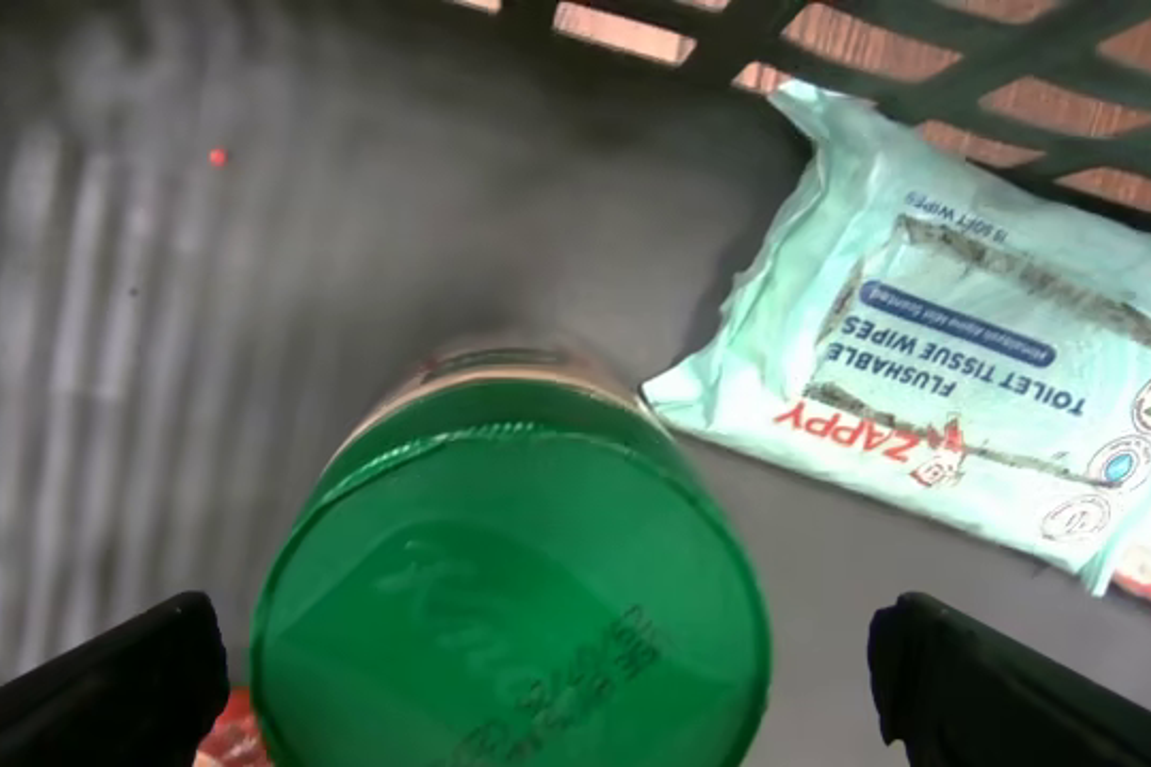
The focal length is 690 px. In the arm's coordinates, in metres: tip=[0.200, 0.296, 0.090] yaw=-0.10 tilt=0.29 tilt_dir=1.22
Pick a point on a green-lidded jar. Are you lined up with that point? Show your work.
Green-lidded jar: pixel (510, 572)
Spot straight below the gripper: (552, 629)
Gap right in the picture ≈ -0.006 m
Gap up in the picture ≈ 0.019 m
Picture right, in the arm's axes = (cos(yaw), sin(yaw)) = (cos(-0.10), sin(-0.10)) = (0.995, -0.100)
Picture up, in the arm's axes = (-sin(yaw), cos(yaw)) = (0.100, 0.995)
Move = gap right × picture right + gap up × picture up = -0.006 × (0.995, -0.100) + 0.019 × (0.100, 0.995) = (-0.004, 0.020) m
Goal = tip + move = (0.200, 0.296) + (-0.004, 0.020) = (0.196, 0.316) m
Distance to move = √((-0.004)² + 0.020²) = 0.02040 m
Lined up (within 0.02 m)? 0.02040 ≥ 0.02, so no
